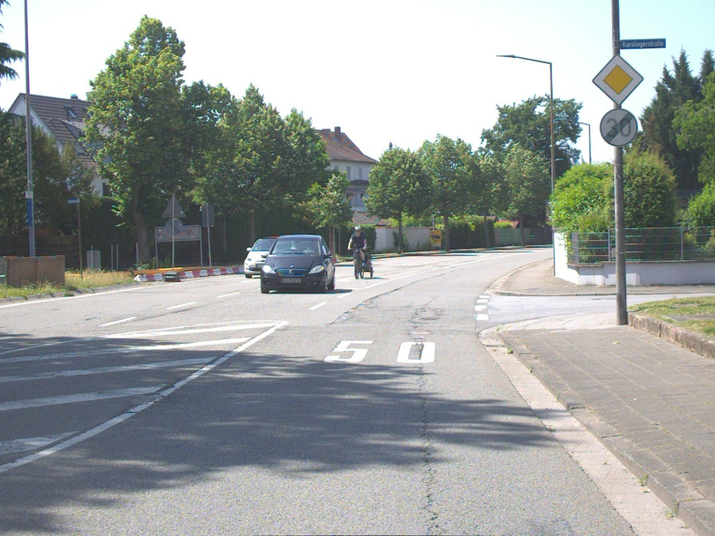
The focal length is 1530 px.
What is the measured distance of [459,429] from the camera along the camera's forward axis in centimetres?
1273

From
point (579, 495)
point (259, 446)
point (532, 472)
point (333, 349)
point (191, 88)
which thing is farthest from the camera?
point (191, 88)

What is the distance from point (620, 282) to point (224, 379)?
80.2 feet

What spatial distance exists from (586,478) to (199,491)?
2.60m

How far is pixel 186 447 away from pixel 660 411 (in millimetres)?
4268

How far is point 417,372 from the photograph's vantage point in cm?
1812

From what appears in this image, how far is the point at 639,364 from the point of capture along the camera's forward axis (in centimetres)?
1786

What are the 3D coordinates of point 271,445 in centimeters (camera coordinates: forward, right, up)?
(1155, -65, -133)

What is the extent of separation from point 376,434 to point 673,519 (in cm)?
387

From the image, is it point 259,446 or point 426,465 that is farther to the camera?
point 259,446

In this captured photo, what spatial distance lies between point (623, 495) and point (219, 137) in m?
60.1

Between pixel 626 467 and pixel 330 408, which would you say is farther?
pixel 330 408

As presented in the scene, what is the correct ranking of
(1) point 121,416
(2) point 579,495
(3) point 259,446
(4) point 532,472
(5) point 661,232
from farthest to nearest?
(5) point 661,232
(1) point 121,416
(3) point 259,446
(4) point 532,472
(2) point 579,495

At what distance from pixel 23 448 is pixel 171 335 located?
13497 millimetres

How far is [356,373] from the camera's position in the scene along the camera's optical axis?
1801 centimetres

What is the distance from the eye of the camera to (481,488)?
969 centimetres

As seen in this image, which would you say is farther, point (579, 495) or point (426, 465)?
point (426, 465)

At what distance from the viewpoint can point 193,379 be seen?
56.1 feet

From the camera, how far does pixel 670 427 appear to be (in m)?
12.0

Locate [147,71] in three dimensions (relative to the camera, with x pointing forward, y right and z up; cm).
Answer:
(6630, -908, 845)

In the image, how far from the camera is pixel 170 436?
477 inches

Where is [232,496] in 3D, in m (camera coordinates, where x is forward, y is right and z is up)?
(9.27, -0.76, -1.37)

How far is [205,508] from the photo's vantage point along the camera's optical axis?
29.1 ft
